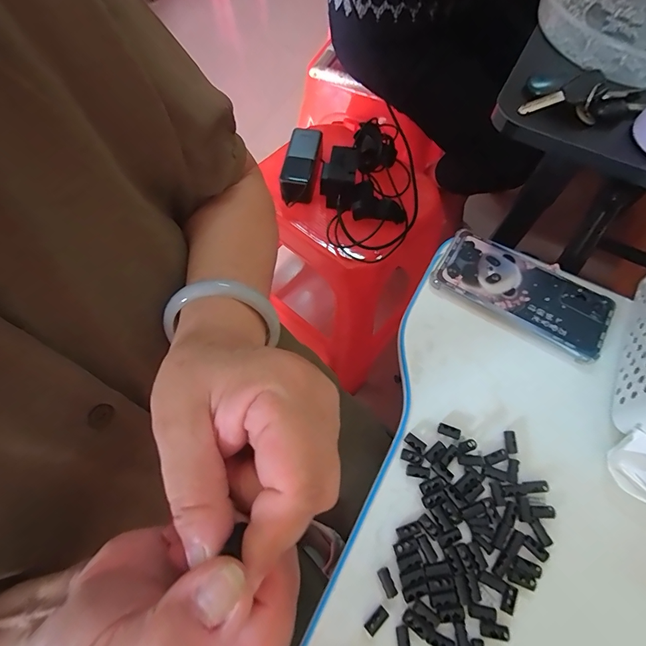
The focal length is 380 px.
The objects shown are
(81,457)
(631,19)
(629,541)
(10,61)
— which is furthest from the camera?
(631,19)

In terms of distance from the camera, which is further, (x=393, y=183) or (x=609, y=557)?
(x=393, y=183)

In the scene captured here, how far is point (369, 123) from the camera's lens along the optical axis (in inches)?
27.40

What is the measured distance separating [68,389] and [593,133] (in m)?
0.462

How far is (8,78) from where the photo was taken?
167 millimetres

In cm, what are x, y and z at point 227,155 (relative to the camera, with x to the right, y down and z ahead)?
(-7.2, -12.7, 29.0)

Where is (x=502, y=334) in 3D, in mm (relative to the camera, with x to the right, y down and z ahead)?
(175, 11, 373)

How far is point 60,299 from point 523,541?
0.348 metres

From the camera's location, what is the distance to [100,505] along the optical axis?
219 millimetres

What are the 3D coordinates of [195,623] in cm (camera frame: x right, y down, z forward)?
(-3.6, 8.4, 10.7)

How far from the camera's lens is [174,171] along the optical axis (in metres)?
0.253

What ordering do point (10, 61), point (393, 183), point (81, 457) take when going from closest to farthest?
point (10, 61), point (81, 457), point (393, 183)

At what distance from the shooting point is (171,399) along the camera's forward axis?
14.9 cm

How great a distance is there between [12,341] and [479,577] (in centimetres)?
32.9

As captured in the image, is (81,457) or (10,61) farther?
(81,457)

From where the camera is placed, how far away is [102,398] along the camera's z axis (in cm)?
21.1

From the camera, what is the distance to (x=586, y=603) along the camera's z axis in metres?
0.278

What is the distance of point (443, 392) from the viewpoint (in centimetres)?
34.2

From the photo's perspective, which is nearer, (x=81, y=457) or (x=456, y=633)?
(x=81, y=457)

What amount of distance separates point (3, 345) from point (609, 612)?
41.8 centimetres

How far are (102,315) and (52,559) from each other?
13.5 centimetres

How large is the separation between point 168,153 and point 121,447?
0.182 meters

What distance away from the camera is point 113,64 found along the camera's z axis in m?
0.202
